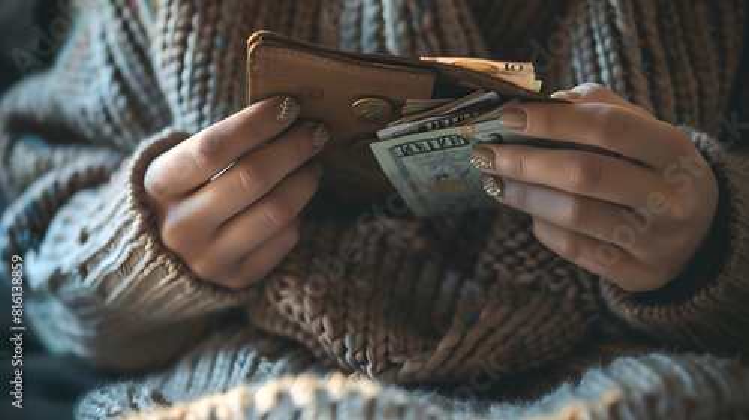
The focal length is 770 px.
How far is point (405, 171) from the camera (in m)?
0.507
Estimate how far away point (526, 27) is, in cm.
58.4
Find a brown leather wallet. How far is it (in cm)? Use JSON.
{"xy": [355, 101], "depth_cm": 45.9}
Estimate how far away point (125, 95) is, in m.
0.630
